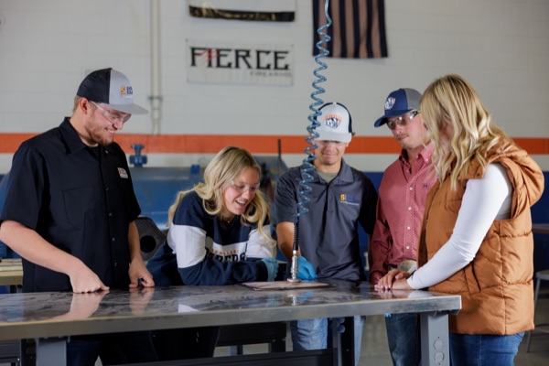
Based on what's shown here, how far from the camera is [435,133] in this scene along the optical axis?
2.04 meters

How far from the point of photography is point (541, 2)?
24.5 ft

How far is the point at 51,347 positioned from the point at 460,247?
1.14m

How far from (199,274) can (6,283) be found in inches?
45.2

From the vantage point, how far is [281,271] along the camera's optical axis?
9.82 ft

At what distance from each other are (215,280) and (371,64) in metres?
4.98

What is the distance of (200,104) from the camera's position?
260 inches

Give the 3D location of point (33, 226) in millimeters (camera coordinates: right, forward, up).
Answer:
(-761, 2172, -137)

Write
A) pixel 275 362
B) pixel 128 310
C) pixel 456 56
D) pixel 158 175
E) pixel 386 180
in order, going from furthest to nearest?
1. pixel 456 56
2. pixel 158 175
3. pixel 386 180
4. pixel 275 362
5. pixel 128 310

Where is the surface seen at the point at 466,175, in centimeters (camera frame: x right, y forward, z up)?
(54, 194, 2)

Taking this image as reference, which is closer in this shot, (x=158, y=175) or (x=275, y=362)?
(x=275, y=362)

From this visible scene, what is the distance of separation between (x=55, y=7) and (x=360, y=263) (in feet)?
14.6

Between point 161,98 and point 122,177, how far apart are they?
13.6 ft

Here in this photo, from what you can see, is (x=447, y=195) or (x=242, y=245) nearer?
(x=447, y=195)

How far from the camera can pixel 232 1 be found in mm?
6645

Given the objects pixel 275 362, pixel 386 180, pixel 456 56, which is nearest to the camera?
pixel 275 362

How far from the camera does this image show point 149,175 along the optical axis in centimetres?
581

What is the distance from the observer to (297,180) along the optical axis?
308 cm

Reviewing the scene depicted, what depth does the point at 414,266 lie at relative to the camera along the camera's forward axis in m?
2.49

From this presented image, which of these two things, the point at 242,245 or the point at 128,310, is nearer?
the point at 128,310

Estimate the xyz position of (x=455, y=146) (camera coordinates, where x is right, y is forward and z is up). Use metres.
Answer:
(0.52, 1.98, 0.10)

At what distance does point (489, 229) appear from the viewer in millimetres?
1948

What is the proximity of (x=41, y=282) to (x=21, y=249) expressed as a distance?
18 cm
